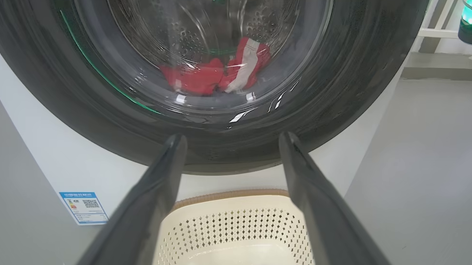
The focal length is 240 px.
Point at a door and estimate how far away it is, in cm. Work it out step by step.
Position in the image: (365, 51)
Opposite edges: (0, 51), (408, 51)
Apparent span = 408 - 0 = 408 px
Physical span ≈ 45.4 cm
Distance from the camera = focal length · physical span / apparent span = 240 · 45.4 / 408 = 26.7 cm
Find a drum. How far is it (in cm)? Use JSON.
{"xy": [183, 36], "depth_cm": 37.6}
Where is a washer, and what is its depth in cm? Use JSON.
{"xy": [53, 157], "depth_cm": 38.0}
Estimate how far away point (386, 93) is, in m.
0.369
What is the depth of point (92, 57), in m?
0.295
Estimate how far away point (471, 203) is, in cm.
61.6
